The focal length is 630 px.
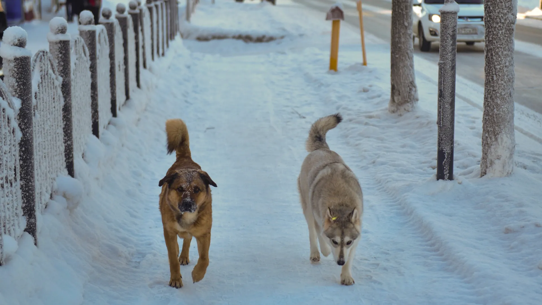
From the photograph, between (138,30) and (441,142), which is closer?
(441,142)

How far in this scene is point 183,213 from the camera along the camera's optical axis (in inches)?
192

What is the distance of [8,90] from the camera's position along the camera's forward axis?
4.67 meters

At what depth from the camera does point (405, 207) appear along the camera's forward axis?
6.78 metres

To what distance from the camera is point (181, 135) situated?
596cm

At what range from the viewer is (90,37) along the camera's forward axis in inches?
300

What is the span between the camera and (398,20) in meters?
10.8

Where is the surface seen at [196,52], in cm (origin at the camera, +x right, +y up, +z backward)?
(-230, 308, -1944)

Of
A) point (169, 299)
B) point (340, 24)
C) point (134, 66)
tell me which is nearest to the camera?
point (169, 299)

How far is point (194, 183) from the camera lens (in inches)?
194

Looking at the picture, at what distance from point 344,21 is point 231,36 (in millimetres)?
7510

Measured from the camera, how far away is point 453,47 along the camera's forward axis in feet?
23.5

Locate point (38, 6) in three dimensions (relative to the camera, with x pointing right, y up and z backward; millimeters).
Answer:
(-10679, 6677, -28859)

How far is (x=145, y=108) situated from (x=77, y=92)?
401cm

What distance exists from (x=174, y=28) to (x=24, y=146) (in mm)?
15263

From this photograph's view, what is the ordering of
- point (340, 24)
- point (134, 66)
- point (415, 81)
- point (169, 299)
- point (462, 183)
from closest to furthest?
point (169, 299), point (462, 183), point (134, 66), point (415, 81), point (340, 24)

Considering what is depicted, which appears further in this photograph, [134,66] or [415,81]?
[415,81]

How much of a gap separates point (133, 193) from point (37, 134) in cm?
219

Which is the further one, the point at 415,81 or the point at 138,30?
the point at 415,81

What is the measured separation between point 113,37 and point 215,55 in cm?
1013

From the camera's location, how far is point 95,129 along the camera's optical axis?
303 inches

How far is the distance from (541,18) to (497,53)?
22635 mm

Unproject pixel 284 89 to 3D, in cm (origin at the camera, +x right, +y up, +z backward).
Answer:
(29, 137, -1368)
